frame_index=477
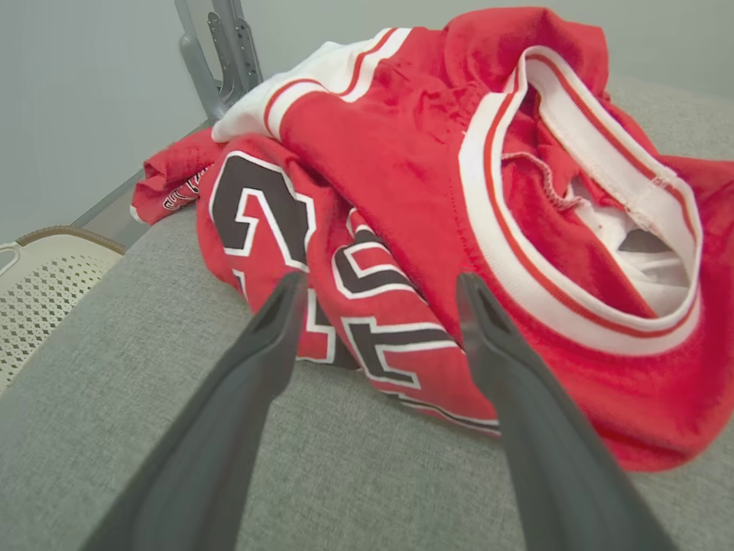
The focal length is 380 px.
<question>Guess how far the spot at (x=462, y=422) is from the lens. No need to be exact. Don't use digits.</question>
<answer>twelve centimetres</answer>
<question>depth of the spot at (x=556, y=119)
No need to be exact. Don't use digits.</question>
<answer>seventeen centimetres</answer>
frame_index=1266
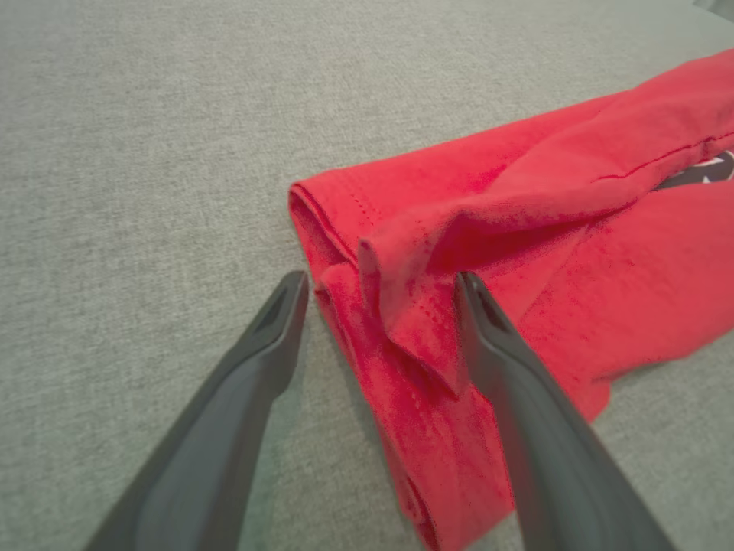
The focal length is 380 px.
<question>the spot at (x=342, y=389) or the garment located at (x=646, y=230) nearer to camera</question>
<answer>the spot at (x=342, y=389)</answer>
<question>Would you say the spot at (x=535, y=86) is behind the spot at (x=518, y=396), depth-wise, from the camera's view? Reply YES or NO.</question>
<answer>YES</answer>
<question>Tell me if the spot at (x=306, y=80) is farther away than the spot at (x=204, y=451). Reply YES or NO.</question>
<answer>YES</answer>
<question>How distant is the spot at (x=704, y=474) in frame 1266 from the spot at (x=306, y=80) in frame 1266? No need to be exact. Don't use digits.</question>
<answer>twenty-two centimetres</answer>
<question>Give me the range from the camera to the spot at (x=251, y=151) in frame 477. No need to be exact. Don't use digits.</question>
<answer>sixteen centimetres</answer>
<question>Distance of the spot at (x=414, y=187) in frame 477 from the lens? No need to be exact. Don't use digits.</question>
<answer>fourteen centimetres</answer>
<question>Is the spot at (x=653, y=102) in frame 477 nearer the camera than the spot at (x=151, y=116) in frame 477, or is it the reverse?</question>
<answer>the spot at (x=653, y=102) in frame 477</answer>
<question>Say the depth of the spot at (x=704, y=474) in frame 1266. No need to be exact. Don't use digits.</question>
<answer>twelve centimetres</answer>
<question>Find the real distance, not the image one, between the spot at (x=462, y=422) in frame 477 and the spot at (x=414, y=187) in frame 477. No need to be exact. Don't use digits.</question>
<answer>eight centimetres</answer>
